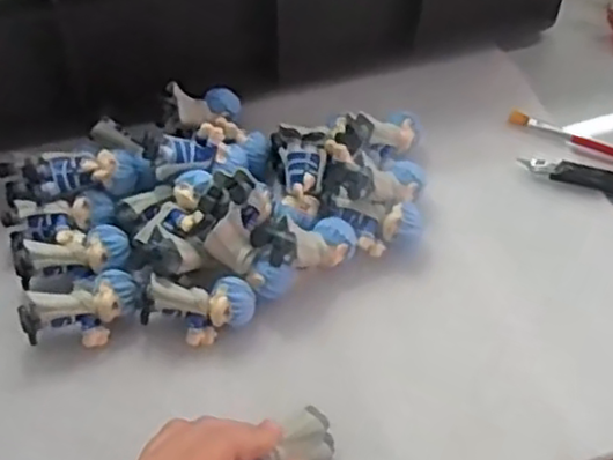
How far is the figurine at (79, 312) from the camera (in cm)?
42.9
